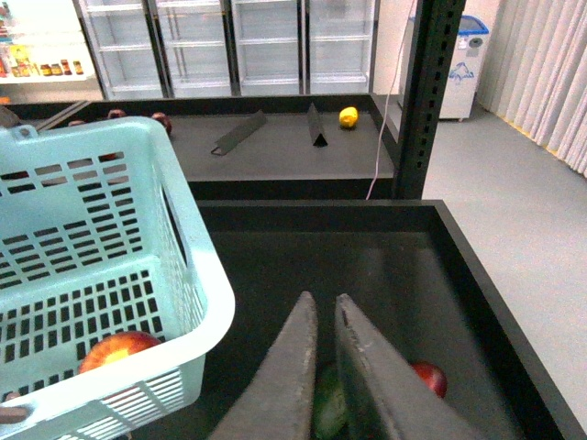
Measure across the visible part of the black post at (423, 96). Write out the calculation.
Physical size ~ 6.7 cm
Edge pixels: (406, 93), (441, 101)
Size in pixels = sqrt((441 - 406)**2 + (101 - 93)**2) = 36 px
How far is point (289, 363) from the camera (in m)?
0.070
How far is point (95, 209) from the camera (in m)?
0.417
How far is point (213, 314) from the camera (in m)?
0.223
